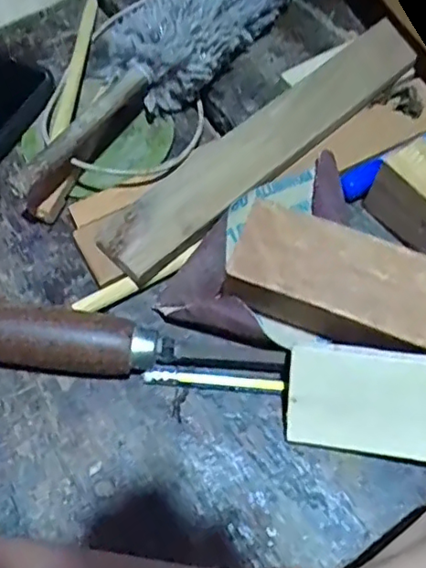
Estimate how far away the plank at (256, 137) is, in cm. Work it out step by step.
Edges: (111, 261), (399, 32)
Real span ≈ 22.7 cm
Apparent span = √((399 - 111)² + (261 - 32)²) = 368 px
Focal length ≈ 580 px
Distance from the camera = focal length × real span / apparent span = 580 × 22.7 / 368 = 35.8 cm
